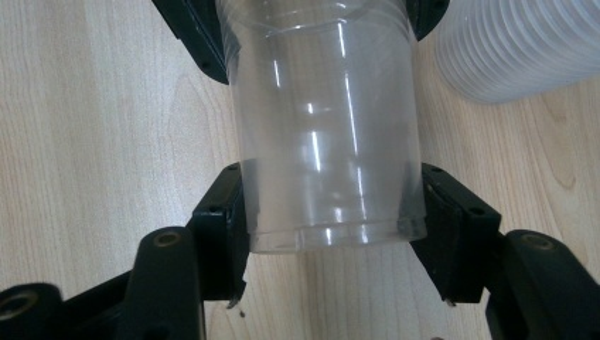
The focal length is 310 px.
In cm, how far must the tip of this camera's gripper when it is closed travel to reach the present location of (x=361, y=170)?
3.7

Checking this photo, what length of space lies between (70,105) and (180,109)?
0.060m

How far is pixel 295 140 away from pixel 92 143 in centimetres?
14.4

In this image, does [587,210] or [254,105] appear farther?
[587,210]

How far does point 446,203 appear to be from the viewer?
76 millimetres

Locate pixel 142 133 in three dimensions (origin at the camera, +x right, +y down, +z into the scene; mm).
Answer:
(-87, -20, 170)

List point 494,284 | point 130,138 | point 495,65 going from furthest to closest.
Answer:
1. point 130,138
2. point 495,65
3. point 494,284

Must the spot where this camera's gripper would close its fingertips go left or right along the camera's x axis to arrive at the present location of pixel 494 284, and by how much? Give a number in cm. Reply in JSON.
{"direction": "right", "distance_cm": 3.5}

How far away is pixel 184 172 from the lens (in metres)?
0.172

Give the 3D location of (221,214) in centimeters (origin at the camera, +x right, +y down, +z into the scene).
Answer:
(-1.8, 1.0, 7.0)

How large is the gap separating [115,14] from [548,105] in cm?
26.3

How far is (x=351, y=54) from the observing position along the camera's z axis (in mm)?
77

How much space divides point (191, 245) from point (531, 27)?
148mm

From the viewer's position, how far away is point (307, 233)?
0.253 ft

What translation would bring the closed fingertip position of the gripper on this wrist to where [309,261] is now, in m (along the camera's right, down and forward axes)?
(-0.003, 0.046, 0.063)

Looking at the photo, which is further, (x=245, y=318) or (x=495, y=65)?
(x=245, y=318)

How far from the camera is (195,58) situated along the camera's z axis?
0.277 ft

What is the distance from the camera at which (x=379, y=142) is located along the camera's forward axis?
78 mm

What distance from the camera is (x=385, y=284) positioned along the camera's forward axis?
0.179 m

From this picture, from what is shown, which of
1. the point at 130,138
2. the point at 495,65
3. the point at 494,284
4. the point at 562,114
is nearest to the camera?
the point at 494,284

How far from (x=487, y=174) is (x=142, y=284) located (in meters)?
0.195

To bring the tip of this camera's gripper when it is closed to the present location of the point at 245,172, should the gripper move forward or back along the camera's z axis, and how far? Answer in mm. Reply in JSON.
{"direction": "back", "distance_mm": 28}

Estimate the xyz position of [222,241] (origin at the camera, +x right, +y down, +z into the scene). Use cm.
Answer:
(-1.8, 1.7, 7.1)

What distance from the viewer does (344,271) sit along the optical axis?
17.7 cm

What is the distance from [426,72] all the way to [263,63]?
13.8 cm

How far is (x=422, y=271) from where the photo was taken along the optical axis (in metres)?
0.181

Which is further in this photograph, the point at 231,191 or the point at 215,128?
the point at 215,128
